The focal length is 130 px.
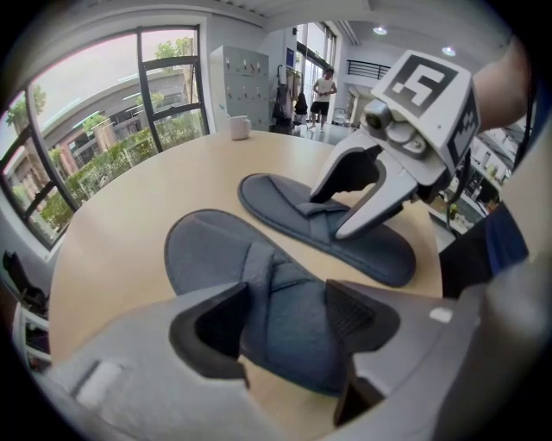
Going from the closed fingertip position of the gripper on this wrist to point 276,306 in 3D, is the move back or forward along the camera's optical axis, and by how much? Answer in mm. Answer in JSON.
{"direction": "back", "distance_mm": 27}

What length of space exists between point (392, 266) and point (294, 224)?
0.399 ft

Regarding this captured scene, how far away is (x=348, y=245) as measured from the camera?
0.129m

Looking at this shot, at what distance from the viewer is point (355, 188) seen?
0.164 m

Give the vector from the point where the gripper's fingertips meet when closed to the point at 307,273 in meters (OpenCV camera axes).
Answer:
(0.019, 0.001, 0.007)

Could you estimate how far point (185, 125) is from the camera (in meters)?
1.582

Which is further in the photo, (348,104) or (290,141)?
(348,104)

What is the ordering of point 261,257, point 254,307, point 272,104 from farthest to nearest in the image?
point 272,104, point 261,257, point 254,307

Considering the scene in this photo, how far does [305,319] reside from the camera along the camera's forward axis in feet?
0.254

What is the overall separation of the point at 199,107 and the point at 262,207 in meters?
2.635

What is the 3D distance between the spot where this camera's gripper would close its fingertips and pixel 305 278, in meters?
0.018

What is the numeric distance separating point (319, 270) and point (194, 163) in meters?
0.396

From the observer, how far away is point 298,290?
0.092 m

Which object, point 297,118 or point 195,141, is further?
point 297,118

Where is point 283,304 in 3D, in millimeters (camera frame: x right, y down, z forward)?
(3, 64, 84)

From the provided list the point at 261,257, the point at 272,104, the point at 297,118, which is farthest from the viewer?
the point at 297,118

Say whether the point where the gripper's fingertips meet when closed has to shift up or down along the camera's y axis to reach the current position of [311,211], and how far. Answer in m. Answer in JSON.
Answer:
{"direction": "up", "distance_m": 0.061}

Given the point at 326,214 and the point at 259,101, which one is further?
the point at 259,101

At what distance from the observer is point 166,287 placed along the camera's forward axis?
0.088 metres

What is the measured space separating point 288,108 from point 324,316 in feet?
10.785

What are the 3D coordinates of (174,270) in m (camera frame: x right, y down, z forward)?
(-0.096, 0.048, 0.095)

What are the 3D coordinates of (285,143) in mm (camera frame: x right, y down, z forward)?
(19, -259, 414)

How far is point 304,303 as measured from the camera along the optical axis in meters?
0.085

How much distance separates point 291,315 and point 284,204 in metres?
0.123

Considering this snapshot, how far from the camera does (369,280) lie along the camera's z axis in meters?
0.106

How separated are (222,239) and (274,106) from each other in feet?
10.540

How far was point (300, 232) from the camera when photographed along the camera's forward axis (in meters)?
0.142
